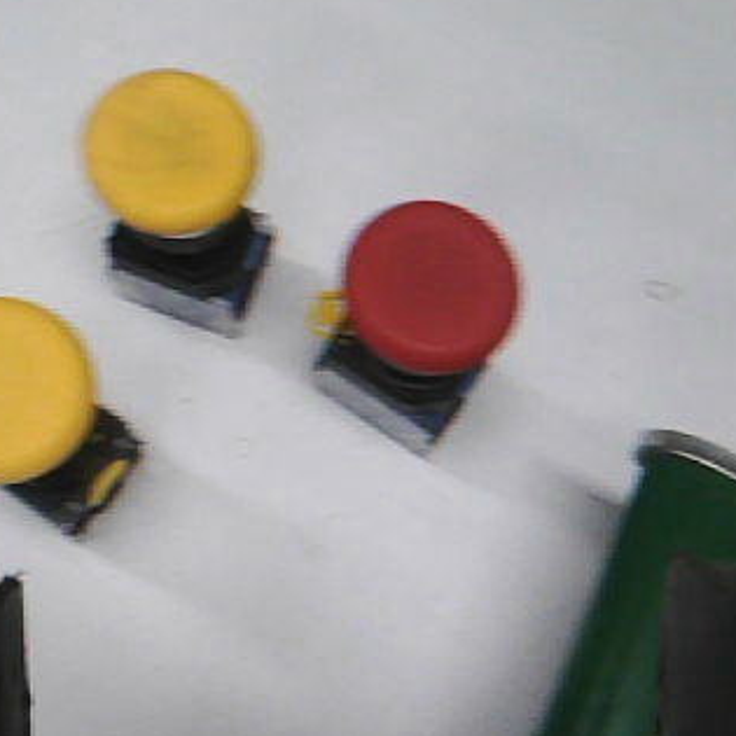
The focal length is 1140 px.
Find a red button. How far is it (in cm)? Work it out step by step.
Location: (431, 274)
Endpoints: (346, 287), (517, 287)
Span in pixels = 517 - 346 = 171 px
Actual span ~ 3.6 cm
Distance = focal length * actual span / span in pixels = 1140 * 3.6 / 171 = 24.0 cm
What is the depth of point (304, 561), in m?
0.295
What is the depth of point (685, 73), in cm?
34.6
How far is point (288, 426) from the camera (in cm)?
30.5
